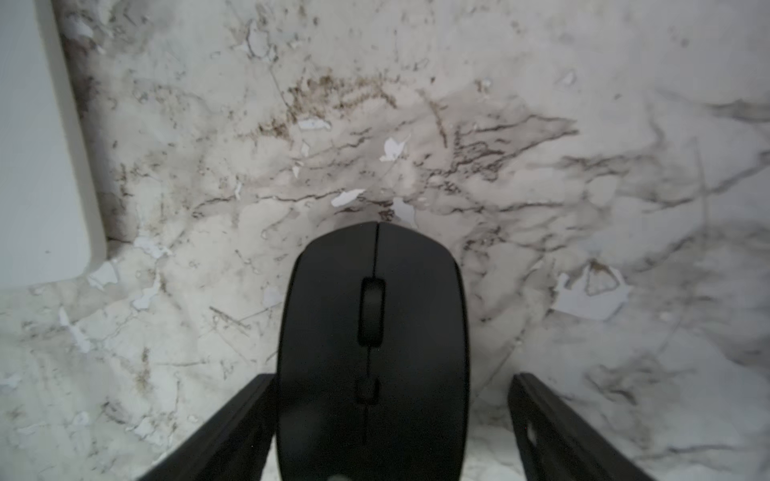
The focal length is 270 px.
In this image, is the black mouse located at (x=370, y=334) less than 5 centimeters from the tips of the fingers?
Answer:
Yep.
